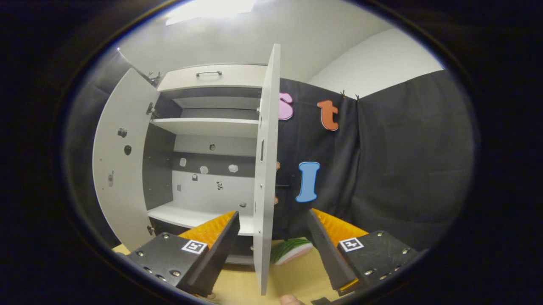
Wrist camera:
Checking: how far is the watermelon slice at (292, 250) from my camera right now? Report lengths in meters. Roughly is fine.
I'd estimate 0.74 meters.
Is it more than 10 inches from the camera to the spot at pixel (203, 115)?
yes
